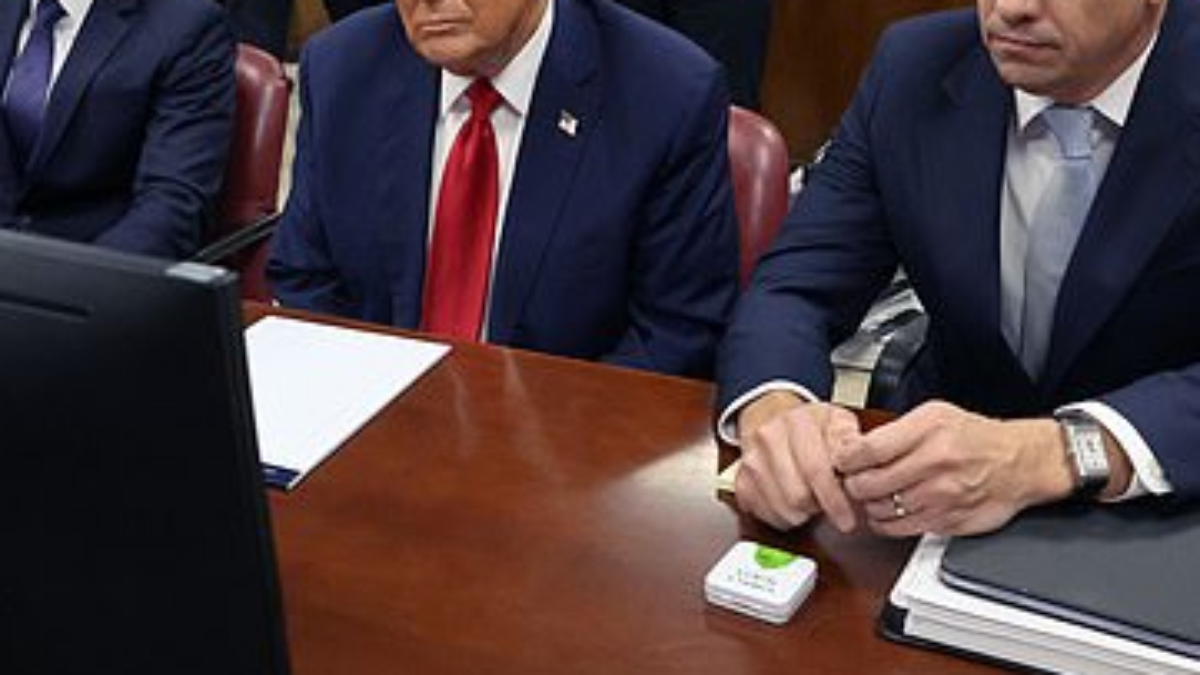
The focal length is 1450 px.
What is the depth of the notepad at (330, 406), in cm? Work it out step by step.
Edges: (244, 348), (451, 348)
True size ≈ 21.1 cm
Apparent size = 451 - 244 = 207 px
Distance = focal length · true size / apparent size = 1450 · 21.1 / 207 = 147.8 cm
